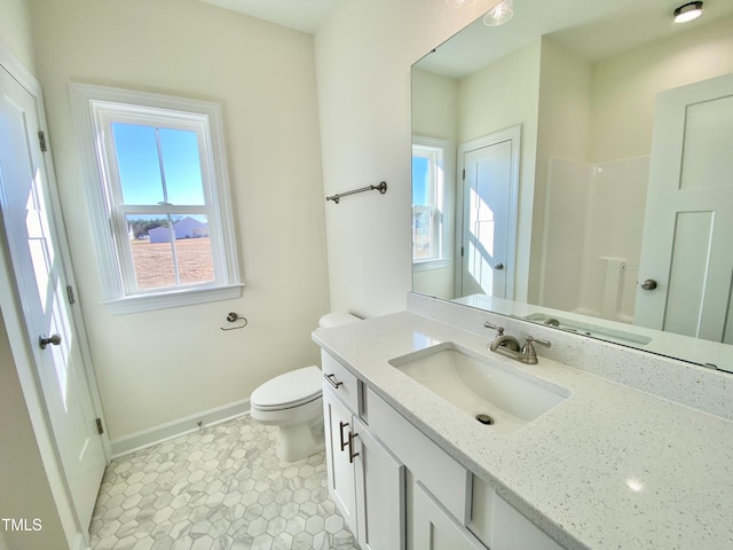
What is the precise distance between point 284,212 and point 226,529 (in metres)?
1.80

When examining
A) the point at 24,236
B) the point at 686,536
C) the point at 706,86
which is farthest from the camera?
the point at 24,236

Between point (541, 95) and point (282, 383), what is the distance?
5.96 ft

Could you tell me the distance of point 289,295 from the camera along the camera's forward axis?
2.24 m

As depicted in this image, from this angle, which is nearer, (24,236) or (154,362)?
(24,236)

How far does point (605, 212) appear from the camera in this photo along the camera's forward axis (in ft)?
2.72

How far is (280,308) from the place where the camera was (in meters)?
2.21

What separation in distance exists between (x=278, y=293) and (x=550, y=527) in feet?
6.58

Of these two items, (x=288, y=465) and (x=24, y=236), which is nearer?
(x=24, y=236)

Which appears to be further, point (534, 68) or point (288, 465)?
point (288, 465)

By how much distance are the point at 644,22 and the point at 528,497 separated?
1.11m

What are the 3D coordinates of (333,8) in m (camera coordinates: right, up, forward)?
(-0.20, 1.63, 1.79)

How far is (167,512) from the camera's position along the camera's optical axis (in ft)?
4.66

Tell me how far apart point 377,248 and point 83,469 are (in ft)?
5.92

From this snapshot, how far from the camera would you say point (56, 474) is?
1.14 meters

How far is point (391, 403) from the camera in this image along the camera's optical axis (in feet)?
2.57

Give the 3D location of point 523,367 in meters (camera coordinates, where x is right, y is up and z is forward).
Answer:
(0.48, -0.28, 0.89)

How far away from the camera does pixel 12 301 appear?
1020 millimetres

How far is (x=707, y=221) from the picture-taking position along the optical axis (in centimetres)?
68

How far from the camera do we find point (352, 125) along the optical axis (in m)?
1.81

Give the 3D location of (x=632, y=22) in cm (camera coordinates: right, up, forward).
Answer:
(68, 65, 75)

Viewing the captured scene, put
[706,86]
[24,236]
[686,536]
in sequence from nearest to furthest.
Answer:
1. [686,536]
2. [706,86]
3. [24,236]

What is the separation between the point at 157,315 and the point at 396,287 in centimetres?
150
